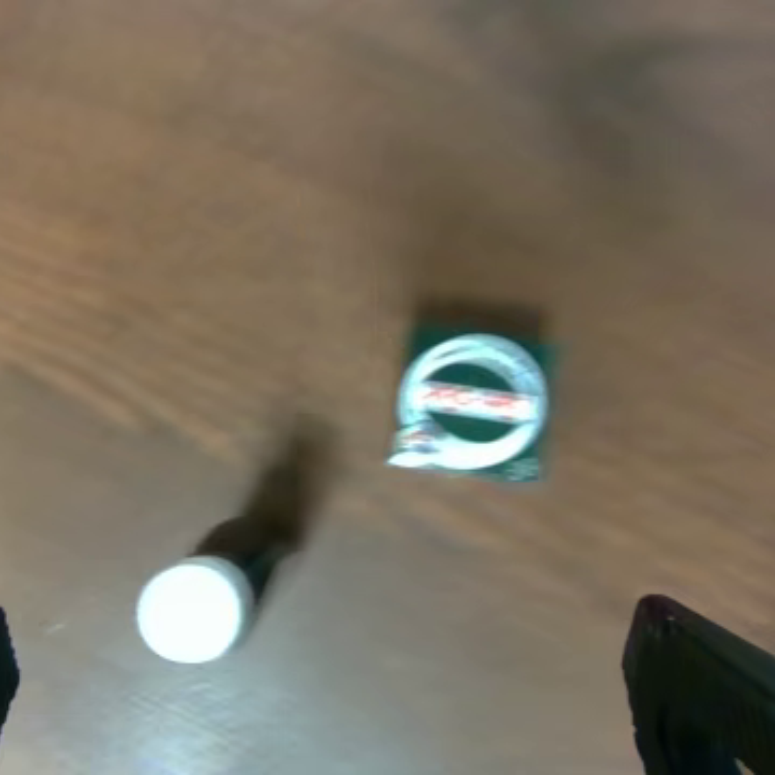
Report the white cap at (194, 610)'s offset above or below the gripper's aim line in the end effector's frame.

8.2cm down

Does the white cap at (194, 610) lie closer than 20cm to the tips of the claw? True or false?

true

